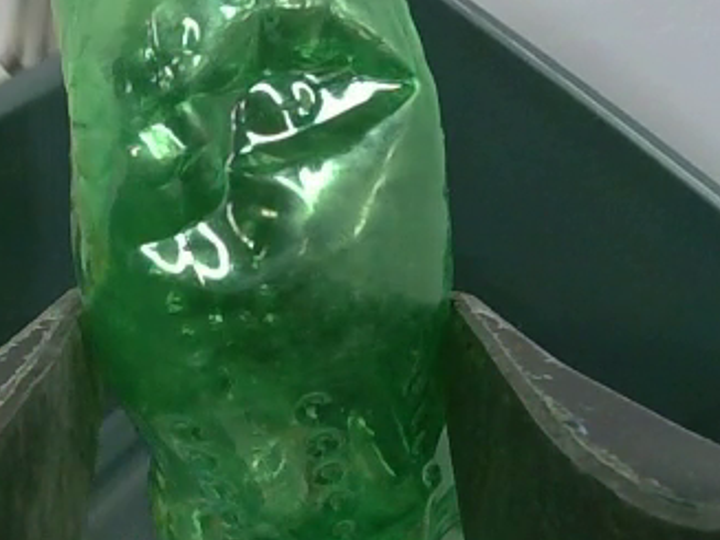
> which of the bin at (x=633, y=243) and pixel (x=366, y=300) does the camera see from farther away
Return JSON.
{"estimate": "bin at (x=633, y=243)"}
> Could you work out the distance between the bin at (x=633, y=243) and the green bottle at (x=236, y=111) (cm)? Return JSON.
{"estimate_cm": 29.5}
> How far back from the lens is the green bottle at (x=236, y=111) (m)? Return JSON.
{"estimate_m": 0.114}
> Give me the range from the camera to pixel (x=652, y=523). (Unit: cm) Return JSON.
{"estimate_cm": 6.3}
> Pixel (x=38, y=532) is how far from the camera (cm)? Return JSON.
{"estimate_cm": 9.8}
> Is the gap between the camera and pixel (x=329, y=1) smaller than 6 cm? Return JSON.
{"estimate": false}
